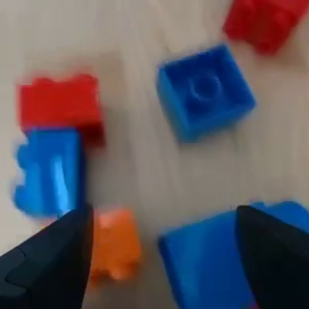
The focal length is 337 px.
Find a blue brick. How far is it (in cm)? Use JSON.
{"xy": [215, 259], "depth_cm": 11.6}
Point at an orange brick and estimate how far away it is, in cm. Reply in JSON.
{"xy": [113, 241], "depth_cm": 11.6}
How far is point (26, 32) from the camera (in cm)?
17.0
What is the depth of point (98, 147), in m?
0.155
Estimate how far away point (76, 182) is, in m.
0.121
